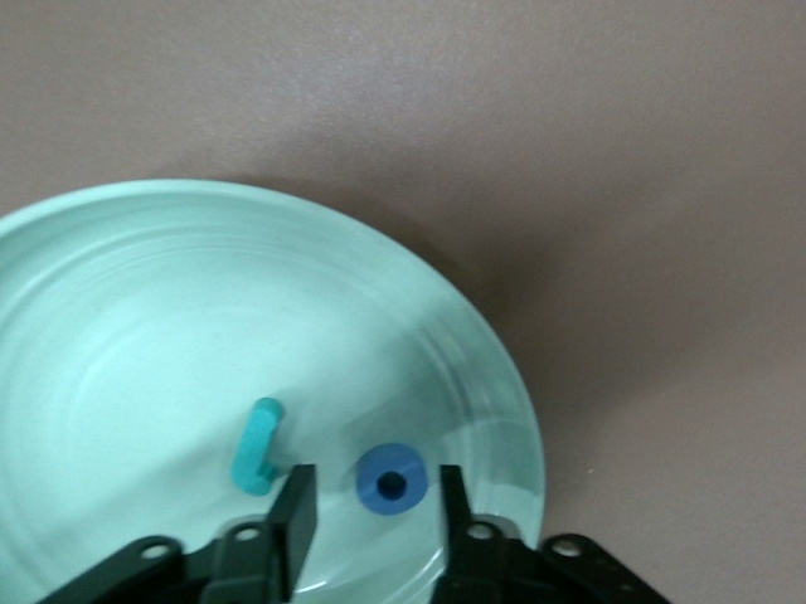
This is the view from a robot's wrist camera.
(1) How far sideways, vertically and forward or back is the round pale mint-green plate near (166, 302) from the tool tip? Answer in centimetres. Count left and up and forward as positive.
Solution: (6.2, 6.5, -1.3)
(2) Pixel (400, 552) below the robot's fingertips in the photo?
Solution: yes
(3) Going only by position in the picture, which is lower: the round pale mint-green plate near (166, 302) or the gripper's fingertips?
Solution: the gripper's fingertips
